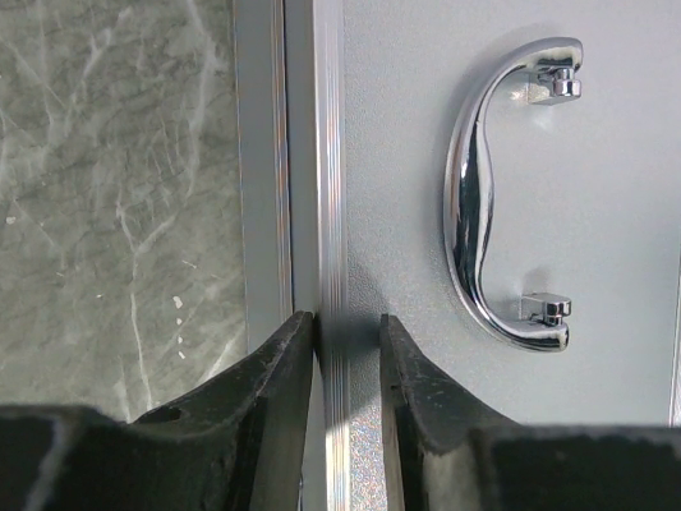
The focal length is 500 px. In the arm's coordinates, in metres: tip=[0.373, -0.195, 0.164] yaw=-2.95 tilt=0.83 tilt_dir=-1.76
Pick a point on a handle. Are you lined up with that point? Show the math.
Handle: pixel (484, 198)
Where the gripper would land if lowered straight down: (371, 328)
Offset right in the image: about 0.033 m
Offset up in the image: about 0.038 m
Image right, in the arm's axes = (cos(yaw), sin(yaw)) = (cos(-2.95), sin(-2.95)) = (-0.982, -0.190)
Image up, in the arm's axes = (-sin(yaw), cos(yaw)) = (0.190, -0.982)
Move = offset right * image right + offset up * image up = 0.033 * (-0.982, -0.190) + 0.038 * (0.190, -0.982) = (-0.025, -0.044) m
New position = tip + move = (0.373, -0.195) + (-0.025, -0.044) = (0.348, -0.239) m
Length of the move = sqrt((-0.025)^2 + (-0.044)^2) = 0.051 m
Lined up (within 0.02 m)? 0.051 >= 0.02, so no
